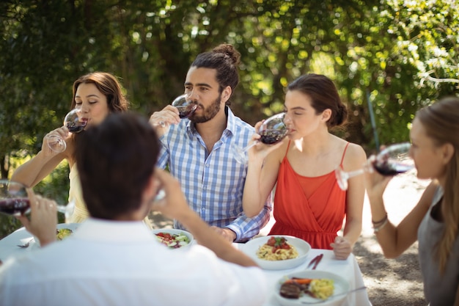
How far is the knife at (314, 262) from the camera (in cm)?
220.0
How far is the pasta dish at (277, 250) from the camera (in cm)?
224.6
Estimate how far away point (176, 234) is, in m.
2.606
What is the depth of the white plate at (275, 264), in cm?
230.3
